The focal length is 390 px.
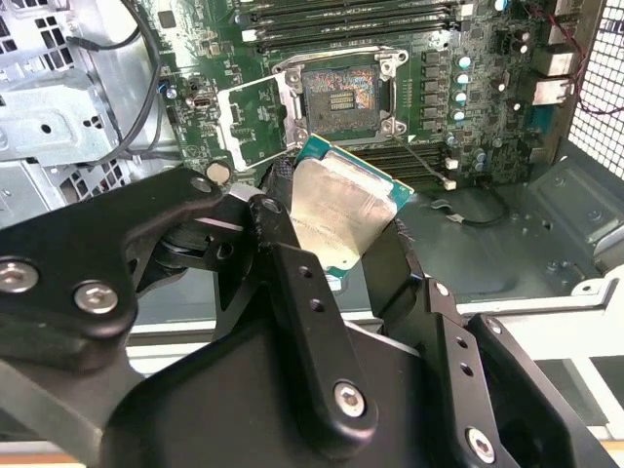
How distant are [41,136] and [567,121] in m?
0.362

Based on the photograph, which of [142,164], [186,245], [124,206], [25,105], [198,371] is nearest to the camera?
[198,371]

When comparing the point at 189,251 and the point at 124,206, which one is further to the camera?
the point at 189,251

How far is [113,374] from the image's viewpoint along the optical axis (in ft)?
0.198

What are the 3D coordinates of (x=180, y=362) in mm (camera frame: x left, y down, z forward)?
(21, 22, 64)

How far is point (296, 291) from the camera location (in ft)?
0.262

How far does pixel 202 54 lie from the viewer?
289 millimetres

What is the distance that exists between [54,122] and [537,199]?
33.5 centimetres

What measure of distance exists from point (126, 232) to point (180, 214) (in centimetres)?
1.7

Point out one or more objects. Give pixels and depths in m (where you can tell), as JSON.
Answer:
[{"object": "cpu cover", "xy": [255, 121], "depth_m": 0.319}, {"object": "thin wire lever", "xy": [425, 164]}]

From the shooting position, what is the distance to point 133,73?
31.1 centimetres

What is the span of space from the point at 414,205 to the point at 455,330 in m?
0.262

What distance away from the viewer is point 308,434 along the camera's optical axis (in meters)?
0.060

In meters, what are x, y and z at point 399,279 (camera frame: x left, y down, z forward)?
(-0.029, 0.016, 0.128)

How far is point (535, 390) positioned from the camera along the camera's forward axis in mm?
91

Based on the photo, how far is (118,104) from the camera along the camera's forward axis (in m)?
0.326

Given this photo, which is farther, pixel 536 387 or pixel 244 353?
pixel 536 387

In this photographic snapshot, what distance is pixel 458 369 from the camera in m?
0.083
